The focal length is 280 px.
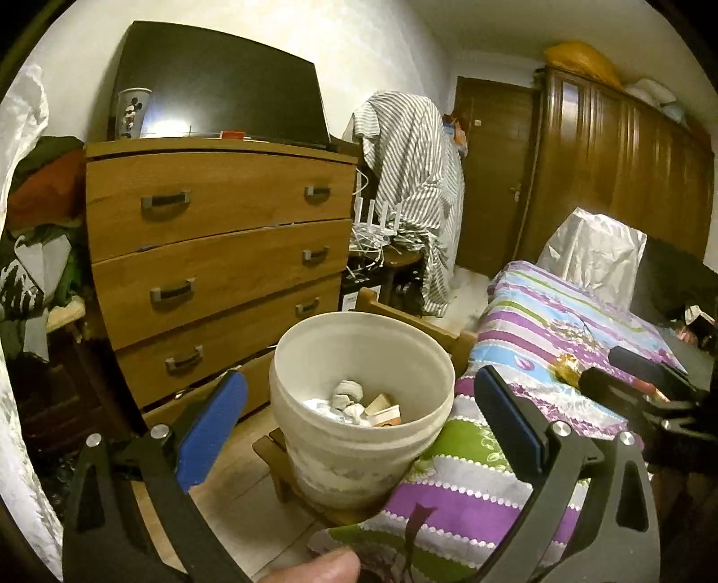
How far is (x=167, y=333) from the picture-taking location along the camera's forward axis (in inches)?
19.69

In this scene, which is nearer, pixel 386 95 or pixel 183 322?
pixel 183 322

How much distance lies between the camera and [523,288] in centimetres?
85.2

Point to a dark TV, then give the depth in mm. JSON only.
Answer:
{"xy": [216, 85], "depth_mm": 557}

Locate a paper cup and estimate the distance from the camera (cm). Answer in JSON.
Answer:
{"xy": [386, 415], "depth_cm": 41.1}

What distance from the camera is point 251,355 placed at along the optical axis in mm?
763

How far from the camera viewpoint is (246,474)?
618mm

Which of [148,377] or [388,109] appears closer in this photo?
[148,377]

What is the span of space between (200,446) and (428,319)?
5.300 feet

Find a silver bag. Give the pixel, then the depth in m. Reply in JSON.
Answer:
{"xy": [593, 256], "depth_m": 1.257}

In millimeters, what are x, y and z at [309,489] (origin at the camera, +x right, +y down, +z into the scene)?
(-82, 298, 355)

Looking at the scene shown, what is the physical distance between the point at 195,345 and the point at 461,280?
2276 mm

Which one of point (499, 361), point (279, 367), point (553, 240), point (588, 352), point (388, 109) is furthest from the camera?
point (553, 240)

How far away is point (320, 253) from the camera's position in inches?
32.27

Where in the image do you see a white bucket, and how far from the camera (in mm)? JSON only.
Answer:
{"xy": [310, 444], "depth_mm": 270}

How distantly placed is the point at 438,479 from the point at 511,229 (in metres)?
2.725

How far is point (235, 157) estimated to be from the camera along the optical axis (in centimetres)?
49.0

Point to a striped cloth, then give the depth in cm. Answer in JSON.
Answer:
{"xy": [413, 180], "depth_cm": 136.7}

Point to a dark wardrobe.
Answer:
[619,180]

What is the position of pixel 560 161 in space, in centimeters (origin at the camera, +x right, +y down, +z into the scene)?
(156.8, -108.8, 155.7)

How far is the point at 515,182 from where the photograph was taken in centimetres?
223.0

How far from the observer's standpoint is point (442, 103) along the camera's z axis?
7.069 feet

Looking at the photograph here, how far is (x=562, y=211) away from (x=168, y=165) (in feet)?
7.813
